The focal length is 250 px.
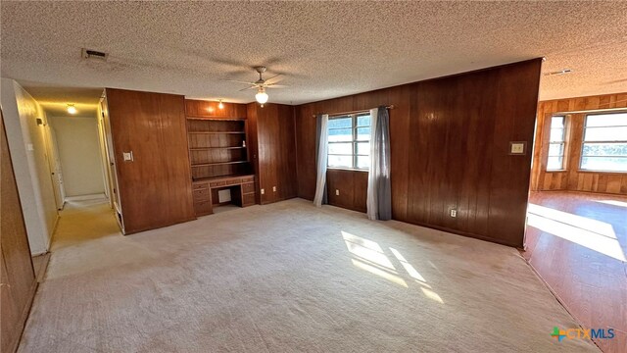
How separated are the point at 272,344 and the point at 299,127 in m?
5.22

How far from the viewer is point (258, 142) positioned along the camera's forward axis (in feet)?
19.5

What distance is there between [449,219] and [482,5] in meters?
3.12

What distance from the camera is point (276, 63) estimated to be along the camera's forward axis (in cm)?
295

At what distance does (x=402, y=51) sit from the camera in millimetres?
2674

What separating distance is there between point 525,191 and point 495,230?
68 centimetres

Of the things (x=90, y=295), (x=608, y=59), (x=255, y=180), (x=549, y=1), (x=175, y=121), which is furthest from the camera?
(x=255, y=180)

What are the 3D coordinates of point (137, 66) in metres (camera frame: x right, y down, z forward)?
(-2.03, -1.27, 2.93)

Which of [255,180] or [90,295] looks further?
[255,180]

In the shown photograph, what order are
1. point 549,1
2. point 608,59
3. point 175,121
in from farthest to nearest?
point 175,121
point 608,59
point 549,1

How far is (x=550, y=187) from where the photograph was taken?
270 inches

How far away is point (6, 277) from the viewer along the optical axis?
80.4 inches

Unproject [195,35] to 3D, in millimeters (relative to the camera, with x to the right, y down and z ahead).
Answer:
(-1005, -1197, 2162)

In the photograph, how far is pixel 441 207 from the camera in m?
4.14

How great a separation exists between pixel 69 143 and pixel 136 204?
5.09 meters

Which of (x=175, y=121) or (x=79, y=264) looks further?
(x=175, y=121)

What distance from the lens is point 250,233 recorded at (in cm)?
421

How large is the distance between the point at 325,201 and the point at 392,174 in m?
1.87

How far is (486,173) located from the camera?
11.8ft

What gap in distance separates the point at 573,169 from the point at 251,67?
8.41 meters

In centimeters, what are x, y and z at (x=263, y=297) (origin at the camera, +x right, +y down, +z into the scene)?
(-49, 118, 248)

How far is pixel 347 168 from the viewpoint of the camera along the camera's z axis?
222 inches
